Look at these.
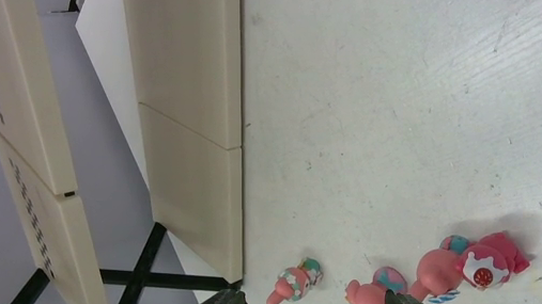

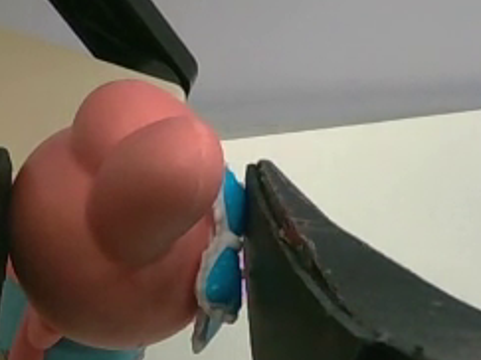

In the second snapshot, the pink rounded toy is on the left.
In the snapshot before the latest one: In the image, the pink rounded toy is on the right.
